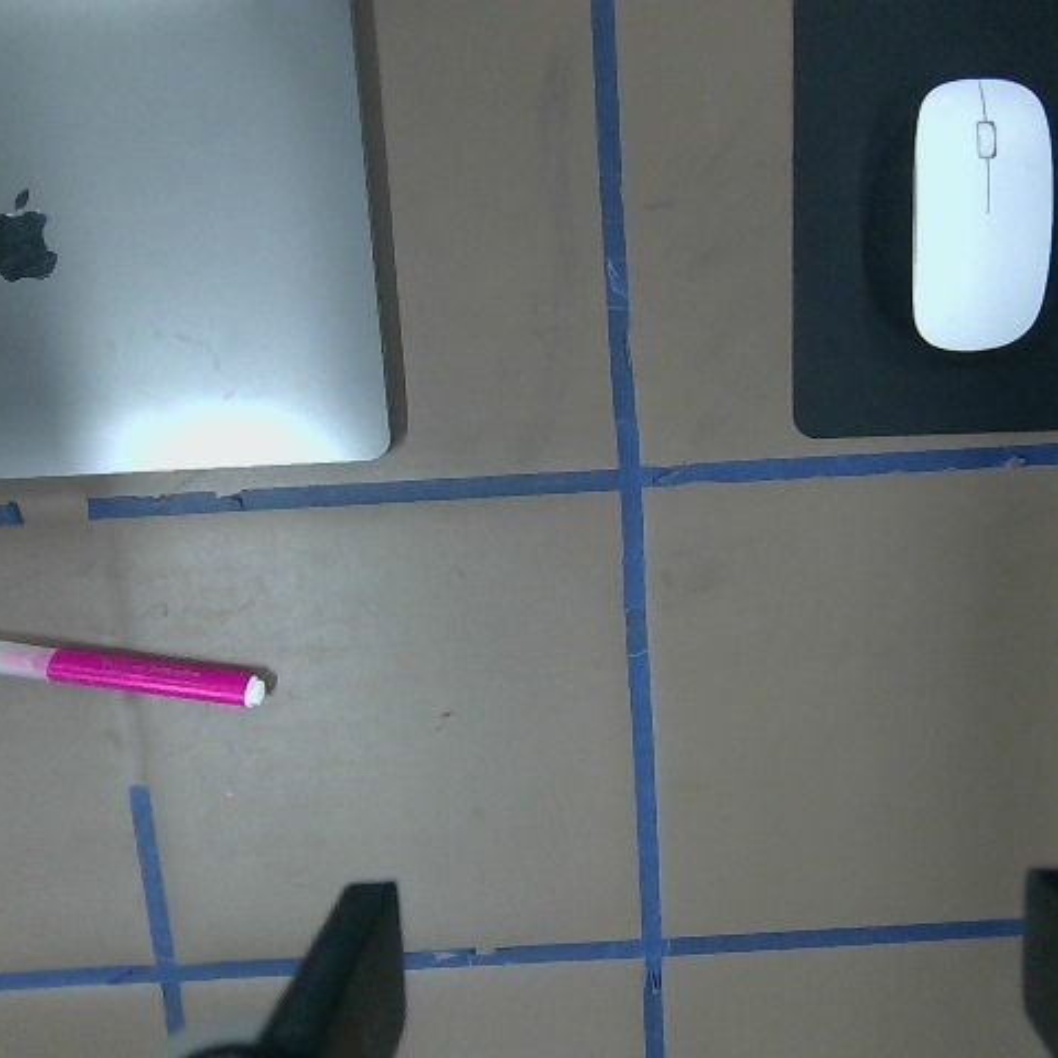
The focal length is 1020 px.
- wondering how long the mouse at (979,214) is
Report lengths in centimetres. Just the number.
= 11.0
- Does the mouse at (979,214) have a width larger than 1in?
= yep
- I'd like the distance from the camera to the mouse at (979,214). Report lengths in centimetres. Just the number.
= 42.2
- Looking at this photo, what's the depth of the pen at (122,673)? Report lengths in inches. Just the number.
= 18.4
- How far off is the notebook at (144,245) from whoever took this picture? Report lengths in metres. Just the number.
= 0.436
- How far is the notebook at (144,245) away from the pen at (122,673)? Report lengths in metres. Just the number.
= 0.191
